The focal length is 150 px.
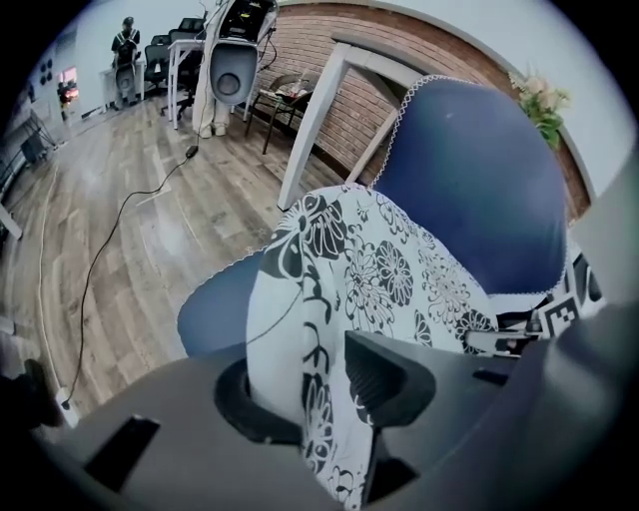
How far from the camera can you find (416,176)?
0.23m

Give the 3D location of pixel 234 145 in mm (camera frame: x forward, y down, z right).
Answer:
(886, -822, -649)

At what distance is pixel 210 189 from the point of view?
634mm

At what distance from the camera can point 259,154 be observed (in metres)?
0.94

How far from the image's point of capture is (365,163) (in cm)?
101.6

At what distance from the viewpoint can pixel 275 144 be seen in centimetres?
109.7

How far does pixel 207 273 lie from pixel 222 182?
529mm

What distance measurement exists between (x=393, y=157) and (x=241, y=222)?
2.071 feet

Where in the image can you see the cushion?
(339, 299)

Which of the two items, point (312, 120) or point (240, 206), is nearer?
point (312, 120)

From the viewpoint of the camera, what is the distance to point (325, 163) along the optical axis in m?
1.23

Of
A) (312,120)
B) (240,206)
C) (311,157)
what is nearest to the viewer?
(312,120)

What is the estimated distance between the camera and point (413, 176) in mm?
229

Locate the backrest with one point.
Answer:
(479, 189)

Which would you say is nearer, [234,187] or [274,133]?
[234,187]

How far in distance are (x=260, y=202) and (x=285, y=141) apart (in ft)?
3.01

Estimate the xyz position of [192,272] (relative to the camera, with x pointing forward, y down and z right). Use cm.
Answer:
(44.2, 6.5, -46.2)

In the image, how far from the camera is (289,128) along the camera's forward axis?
1238mm

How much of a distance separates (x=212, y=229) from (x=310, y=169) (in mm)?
864

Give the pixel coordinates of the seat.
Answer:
(215, 299)
